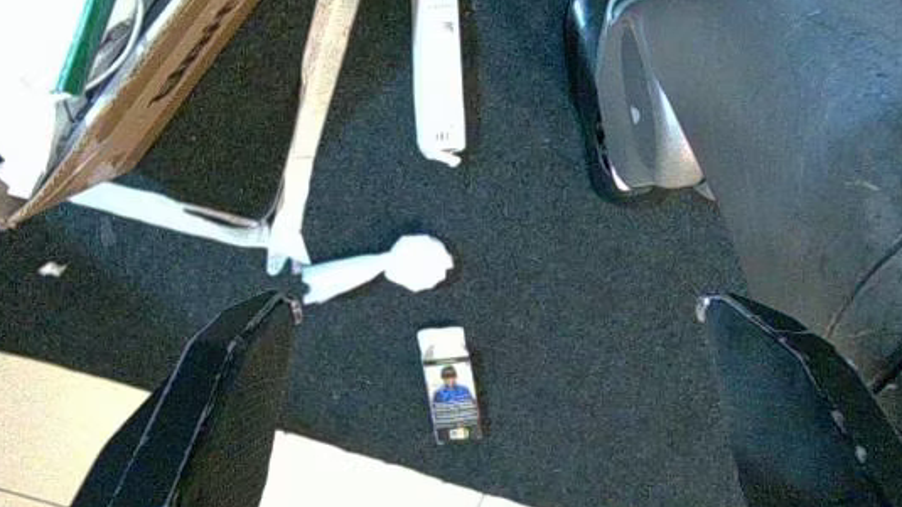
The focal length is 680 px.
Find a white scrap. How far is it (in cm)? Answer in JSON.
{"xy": [418, 263], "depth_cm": 61.6}
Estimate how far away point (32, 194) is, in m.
0.467
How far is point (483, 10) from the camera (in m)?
0.580
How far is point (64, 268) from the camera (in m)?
0.653
